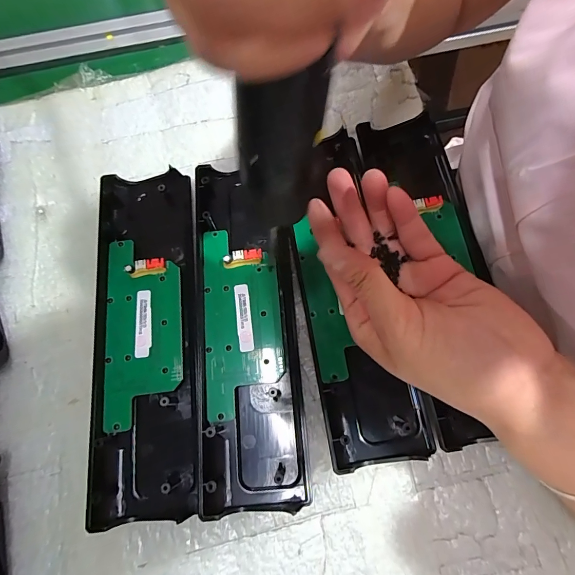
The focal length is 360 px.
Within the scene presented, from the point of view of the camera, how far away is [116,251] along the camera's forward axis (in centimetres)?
27.5

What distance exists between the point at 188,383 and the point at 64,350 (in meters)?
0.099

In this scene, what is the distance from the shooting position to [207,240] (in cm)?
27.6

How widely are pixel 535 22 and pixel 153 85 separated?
0.993 feet

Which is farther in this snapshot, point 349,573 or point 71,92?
point 71,92

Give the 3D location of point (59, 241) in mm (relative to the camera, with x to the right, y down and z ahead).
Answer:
(-186, -37, 290)

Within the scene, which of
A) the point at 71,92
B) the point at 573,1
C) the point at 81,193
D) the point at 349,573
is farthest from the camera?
the point at 71,92

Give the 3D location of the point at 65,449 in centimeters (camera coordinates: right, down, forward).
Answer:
(-15.3, 11.2, 24.6)

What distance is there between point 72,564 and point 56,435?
0.080 meters

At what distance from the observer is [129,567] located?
0.223 meters

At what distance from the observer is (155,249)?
0.285 metres

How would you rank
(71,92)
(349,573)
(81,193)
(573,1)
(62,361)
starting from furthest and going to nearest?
(71,92), (81,193), (62,361), (349,573), (573,1)

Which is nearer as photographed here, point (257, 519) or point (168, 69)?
point (257, 519)

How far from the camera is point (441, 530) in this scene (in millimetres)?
224

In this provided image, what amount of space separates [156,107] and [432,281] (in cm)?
28.7

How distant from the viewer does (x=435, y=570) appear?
21.9cm

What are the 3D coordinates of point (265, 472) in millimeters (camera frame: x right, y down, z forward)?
(-14, 121, 234)

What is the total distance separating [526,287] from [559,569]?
16.9 cm

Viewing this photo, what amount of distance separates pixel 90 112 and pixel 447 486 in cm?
41.7

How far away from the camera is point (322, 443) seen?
24.1 cm

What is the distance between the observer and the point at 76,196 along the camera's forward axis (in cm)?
30.2

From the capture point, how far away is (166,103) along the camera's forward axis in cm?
32.6

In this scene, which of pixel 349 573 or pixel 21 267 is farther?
pixel 21 267
